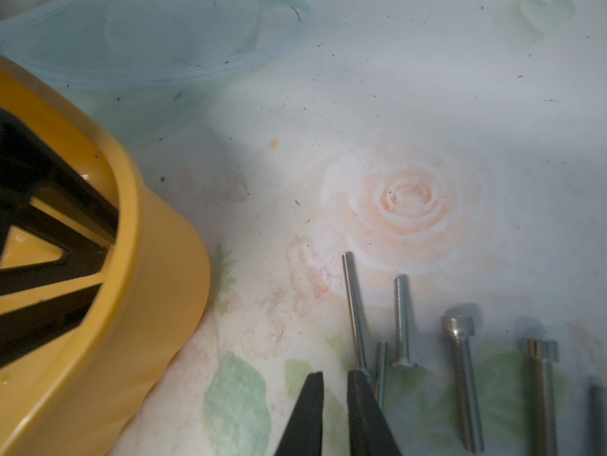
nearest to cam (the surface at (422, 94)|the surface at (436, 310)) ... the surface at (436, 310)
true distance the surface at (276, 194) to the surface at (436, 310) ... 4 inches
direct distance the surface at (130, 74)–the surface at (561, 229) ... 12 inches
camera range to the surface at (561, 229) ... 5 inches
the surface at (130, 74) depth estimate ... 8 inches
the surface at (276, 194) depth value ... 6 inches
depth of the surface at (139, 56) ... 9 inches
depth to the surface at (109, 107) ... 8 inches
